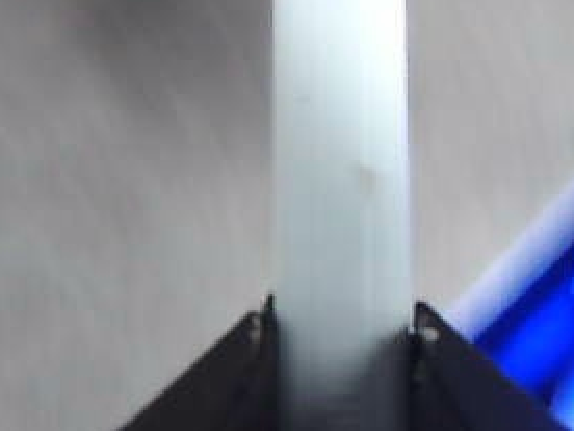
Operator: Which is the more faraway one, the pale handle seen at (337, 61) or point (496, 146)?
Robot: Point (496, 146).
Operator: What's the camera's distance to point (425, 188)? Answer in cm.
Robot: 29.1 centimetres.
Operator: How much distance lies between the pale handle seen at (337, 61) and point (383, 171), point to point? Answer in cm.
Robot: 1.4 centimetres.
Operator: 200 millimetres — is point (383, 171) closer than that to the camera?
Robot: Yes.
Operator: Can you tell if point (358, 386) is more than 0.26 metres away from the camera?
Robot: No.
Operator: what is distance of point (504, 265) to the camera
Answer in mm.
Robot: 288 millimetres.
